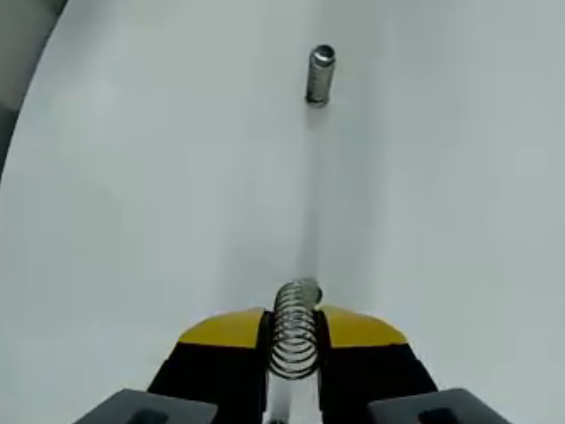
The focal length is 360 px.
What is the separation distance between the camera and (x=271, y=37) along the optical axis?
254 mm

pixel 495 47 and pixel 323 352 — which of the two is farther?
pixel 495 47

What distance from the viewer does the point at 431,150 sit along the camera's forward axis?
237mm

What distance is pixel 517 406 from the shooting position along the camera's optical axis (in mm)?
201

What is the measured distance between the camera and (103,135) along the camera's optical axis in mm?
242

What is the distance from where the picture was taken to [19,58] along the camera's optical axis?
0.265 metres

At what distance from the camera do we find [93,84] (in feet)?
0.821

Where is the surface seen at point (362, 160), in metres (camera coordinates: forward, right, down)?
(0.236, 0.054, -0.034)

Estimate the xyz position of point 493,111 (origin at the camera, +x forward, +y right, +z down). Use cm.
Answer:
(24.1, 17.0, -7.5)

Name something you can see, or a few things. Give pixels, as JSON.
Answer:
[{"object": "thin silvery coiled spring", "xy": [293, 354]}]

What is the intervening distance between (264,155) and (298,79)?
0.064m

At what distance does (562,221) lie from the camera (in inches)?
8.84

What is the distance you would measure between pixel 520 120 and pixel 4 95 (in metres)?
0.486

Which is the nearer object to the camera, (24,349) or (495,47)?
(24,349)

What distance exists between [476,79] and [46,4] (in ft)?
1.407

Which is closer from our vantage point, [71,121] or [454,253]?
[454,253]

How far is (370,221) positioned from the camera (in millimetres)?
229

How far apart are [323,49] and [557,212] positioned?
0.226 meters
